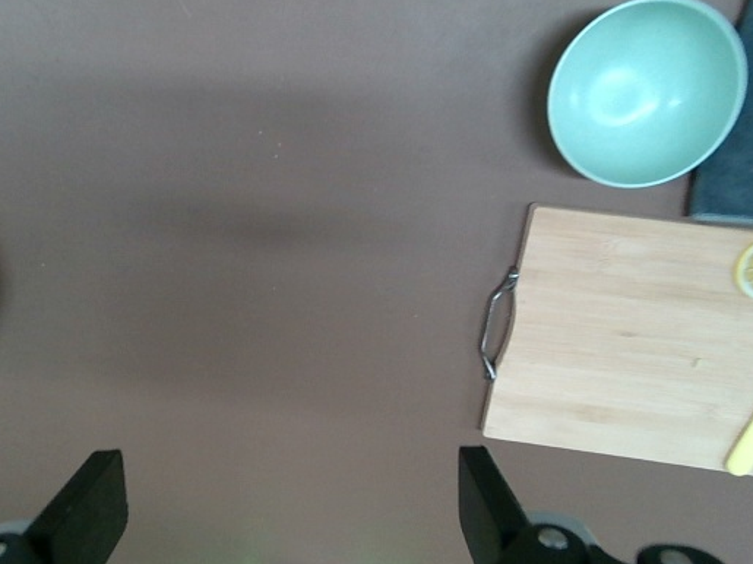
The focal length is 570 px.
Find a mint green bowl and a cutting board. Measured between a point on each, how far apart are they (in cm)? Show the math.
Mint green bowl: pixel (646, 91), depth ≈ 43.7 cm
Cutting board: pixel (641, 357), depth ≈ 51.2 cm
Gap across the image ≈ 22.5 cm
Depth gap = 51.2 - 43.7 = 7.5 cm
Straight-line distance = √(gap across the image² + depth gap²) = √(22.5² + 7.5²) = 23.7 cm
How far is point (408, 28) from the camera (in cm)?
45.2
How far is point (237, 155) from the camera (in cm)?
50.0
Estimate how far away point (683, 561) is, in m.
0.093
